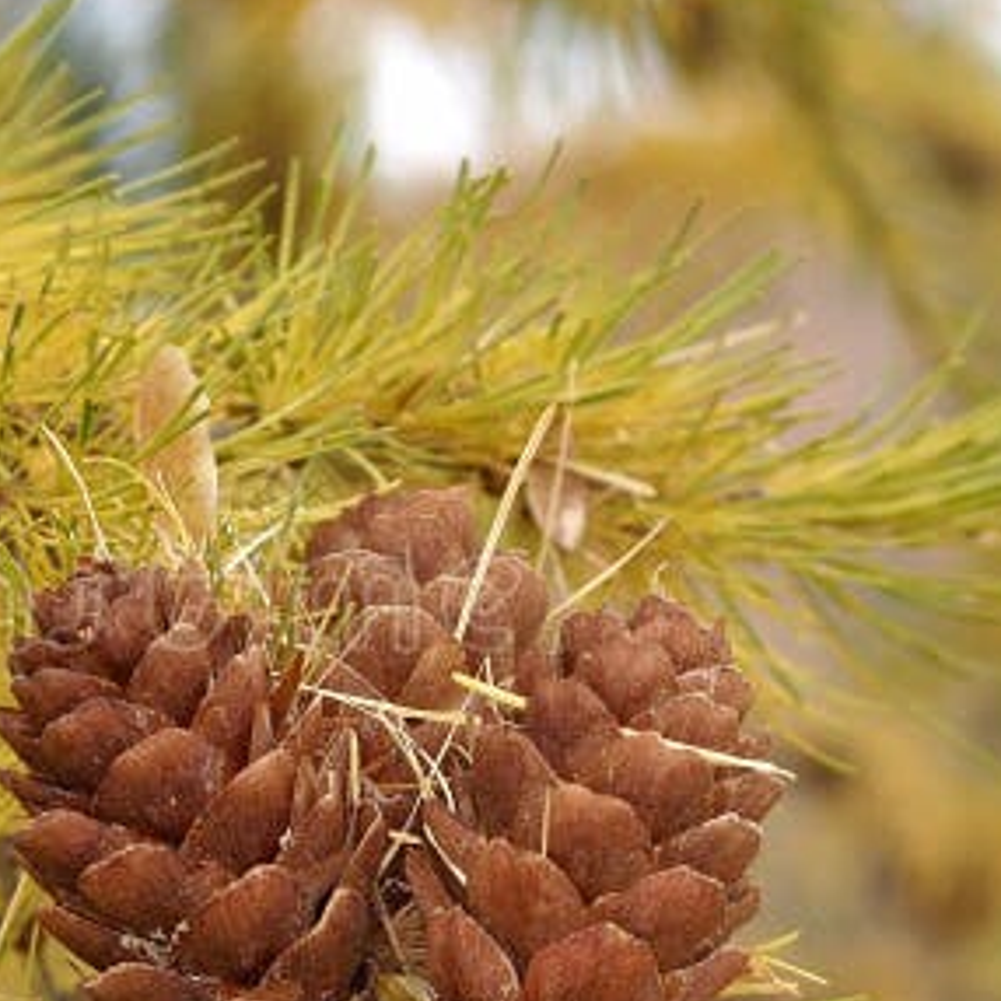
> What's the range from the camera to the dark brown cone seen at column 190, row 831 in cm? Return JSON.
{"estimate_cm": 22}
> Looking at this photo, what's the depth of the cluster of two pine cones seen at column 390, row 813 in cm? Return JSON.
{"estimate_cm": 23}
> What depth would a depth sensor at the camera report for the spot at pixel column 162, row 701 in cm? Return JSON.
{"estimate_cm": 22}
> At what distance from the camera does the small pine cone seen at column 593, row 866 appear in cm? Return JSON.
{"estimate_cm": 21}
> Determine the distance from the small pine cone seen at column 593, row 866 to the spot at pixel column 33, row 533. Answer in cm. Return JSON.
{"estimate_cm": 4}
